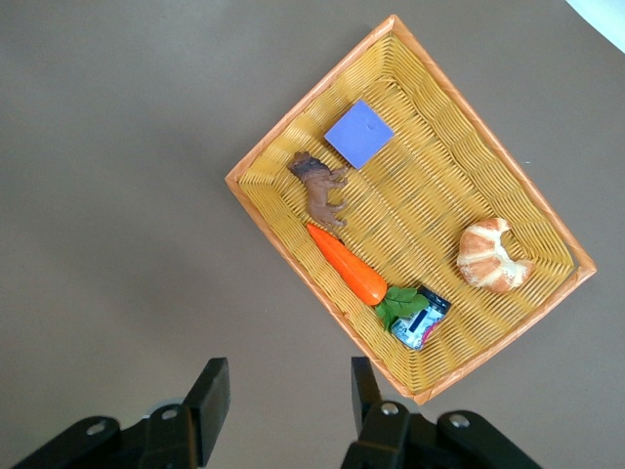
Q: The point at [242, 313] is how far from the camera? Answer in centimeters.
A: Approximately 55.8 centimeters.
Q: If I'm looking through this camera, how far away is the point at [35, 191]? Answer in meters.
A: I'd say 0.567 meters.
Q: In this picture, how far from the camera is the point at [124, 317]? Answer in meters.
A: It's about 0.575 meters away.
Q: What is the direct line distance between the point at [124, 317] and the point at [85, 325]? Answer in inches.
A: Straight line: 2.7 inches.
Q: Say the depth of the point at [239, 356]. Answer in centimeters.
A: I'd estimate 56.6 centimeters.
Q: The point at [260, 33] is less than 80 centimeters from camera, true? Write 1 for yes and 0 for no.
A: 1
